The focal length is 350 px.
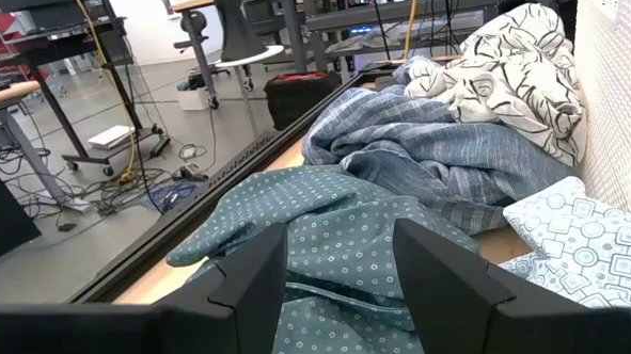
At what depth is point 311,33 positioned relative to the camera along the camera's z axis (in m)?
2.70

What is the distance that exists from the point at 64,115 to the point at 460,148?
3.06m

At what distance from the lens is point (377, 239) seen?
0.657 ft

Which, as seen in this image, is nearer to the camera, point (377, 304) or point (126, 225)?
point (377, 304)

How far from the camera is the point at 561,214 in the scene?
0.15m

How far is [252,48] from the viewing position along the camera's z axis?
193.8cm

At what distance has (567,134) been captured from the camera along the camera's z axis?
10.59 inches

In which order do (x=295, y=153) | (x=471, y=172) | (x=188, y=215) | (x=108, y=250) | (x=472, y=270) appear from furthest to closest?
(x=108, y=250)
(x=295, y=153)
(x=188, y=215)
(x=471, y=172)
(x=472, y=270)

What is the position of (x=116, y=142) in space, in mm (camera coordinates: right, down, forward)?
(-1578, -275, 2723)

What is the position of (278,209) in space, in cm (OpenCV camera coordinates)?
(-2.6, 2.3, 24.4)

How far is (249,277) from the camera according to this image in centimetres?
6.5

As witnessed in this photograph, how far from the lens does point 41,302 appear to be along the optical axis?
1.49 m

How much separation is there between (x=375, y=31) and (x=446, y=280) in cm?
314.3

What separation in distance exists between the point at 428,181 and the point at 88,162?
306.3 centimetres

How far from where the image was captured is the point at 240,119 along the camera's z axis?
3.18 meters

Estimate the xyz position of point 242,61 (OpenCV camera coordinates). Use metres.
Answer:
(-0.399, -0.636, 1.892)

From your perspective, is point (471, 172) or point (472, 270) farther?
point (471, 172)

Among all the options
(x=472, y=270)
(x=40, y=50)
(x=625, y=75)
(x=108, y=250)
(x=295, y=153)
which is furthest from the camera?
(x=40, y=50)

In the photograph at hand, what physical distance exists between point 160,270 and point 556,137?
14.74 inches

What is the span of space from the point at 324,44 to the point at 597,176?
2.76 m

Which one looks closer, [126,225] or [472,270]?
[472,270]

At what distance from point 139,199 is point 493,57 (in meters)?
2.25

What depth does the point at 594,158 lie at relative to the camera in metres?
0.24
